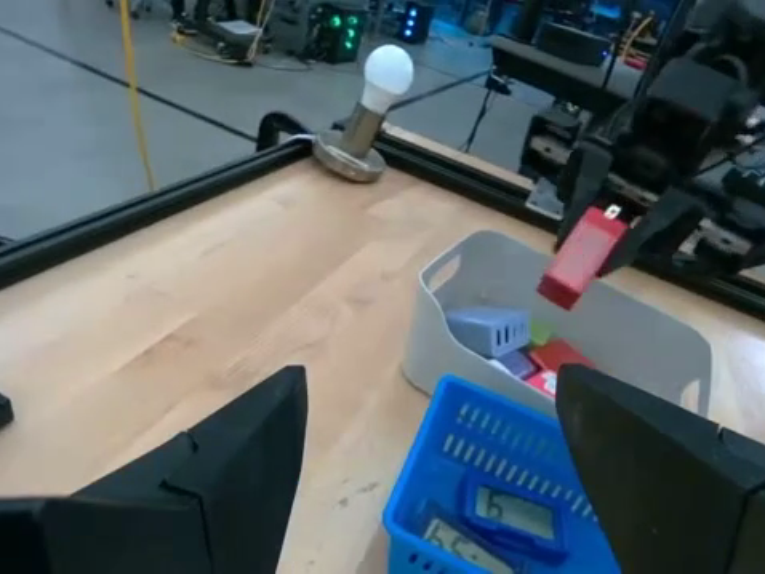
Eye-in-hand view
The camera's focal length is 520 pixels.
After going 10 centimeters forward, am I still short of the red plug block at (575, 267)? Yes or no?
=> Yes
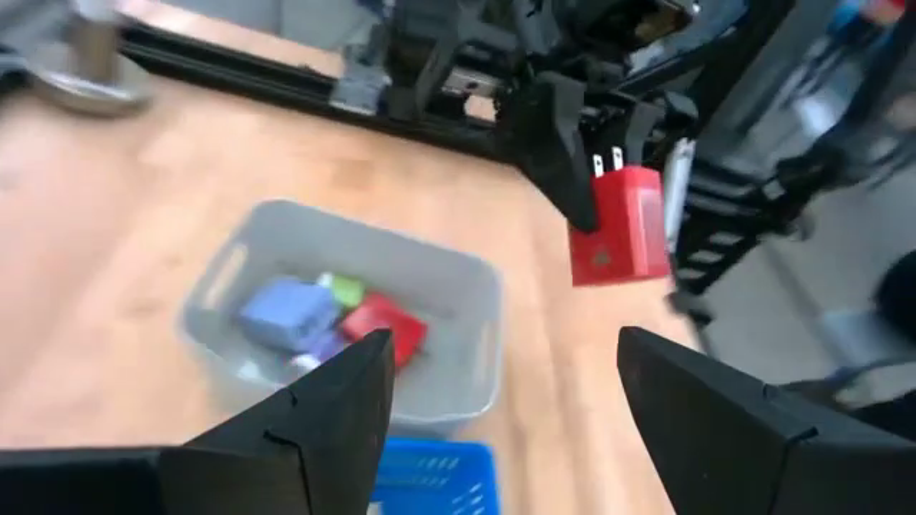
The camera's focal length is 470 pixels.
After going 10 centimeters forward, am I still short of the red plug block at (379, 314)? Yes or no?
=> Yes
